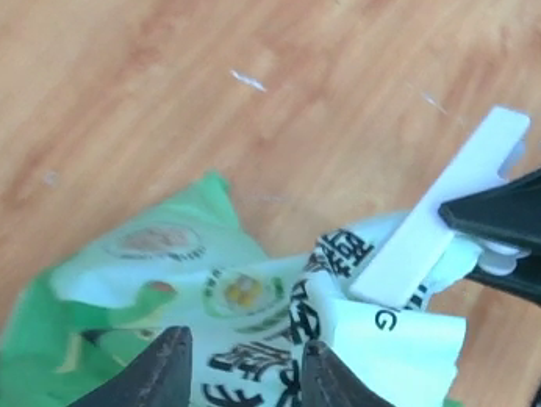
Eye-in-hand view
Would you say the point at (72, 212) is behind the point at (116, 255), depth-wise, from the camera's view?
Yes.
Please tell me the depth of the point at (141, 11) as seen from the camera. Write numbers in words.
Forty-five centimetres.
How far back from the lens is the point at (166, 315)? Write numbers in words.
Twenty-six centimetres.
